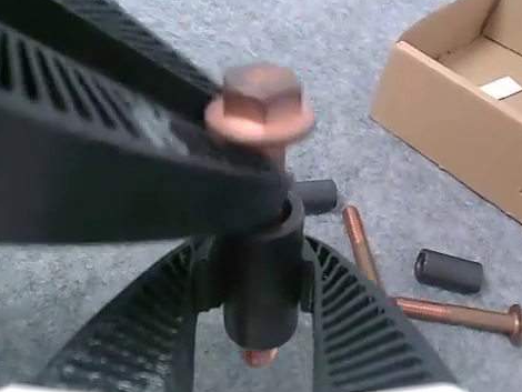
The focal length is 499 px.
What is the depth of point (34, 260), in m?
0.259
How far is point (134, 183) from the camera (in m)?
0.070
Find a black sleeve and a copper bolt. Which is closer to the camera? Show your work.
Black sleeve: at (255, 267), depth ≈ 11.5 cm
Copper bolt: at (260, 109), depth ≈ 9.3 cm
Compare the depths: 9.3 < 11.5
Answer: copper bolt
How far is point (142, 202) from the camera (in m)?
0.071
